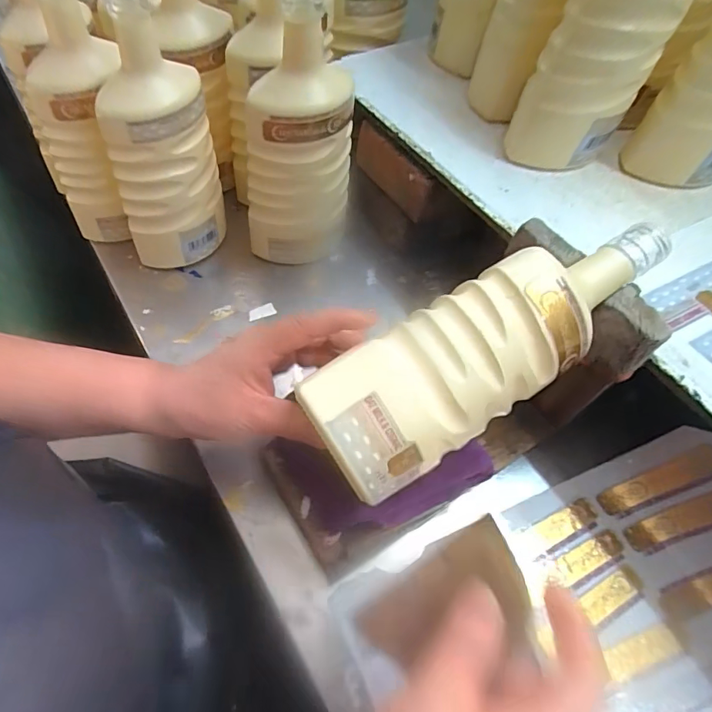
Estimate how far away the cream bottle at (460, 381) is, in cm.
29.0
